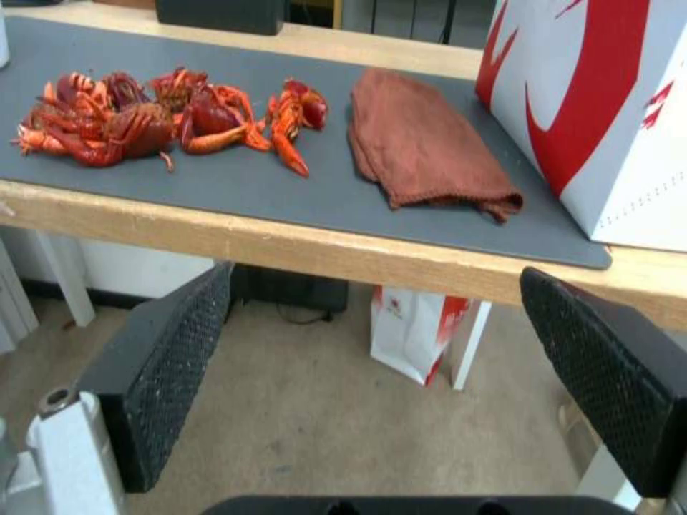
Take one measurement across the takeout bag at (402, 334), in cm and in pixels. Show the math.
Real size: about 24.7 cm
Opposite edges: (371, 329), (449, 342)
Size in the image = sqrt((449 - 371)^2 + (342 - 329)^2) = 79 px
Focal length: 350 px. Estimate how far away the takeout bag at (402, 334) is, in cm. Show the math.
Depth = focal length * real size / size in the image = 350 * 24.7 / 79 = 109.4 cm
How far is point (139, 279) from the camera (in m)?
1.189
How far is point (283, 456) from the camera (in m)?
1.000
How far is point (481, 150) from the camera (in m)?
0.322
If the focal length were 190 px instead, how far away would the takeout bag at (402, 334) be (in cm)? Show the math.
Depth = focal length * real size / size in the image = 190 * 24.7 / 79 = 59.4 cm
